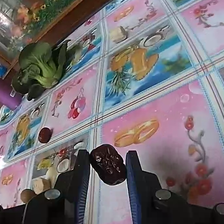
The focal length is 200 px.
distance camera to the dark red date at (108, 167): 0.113 m
the dark red date at (108, 167) long side: 0.026 m
the dark red date at (108, 167) width, estimated: 0.018 m
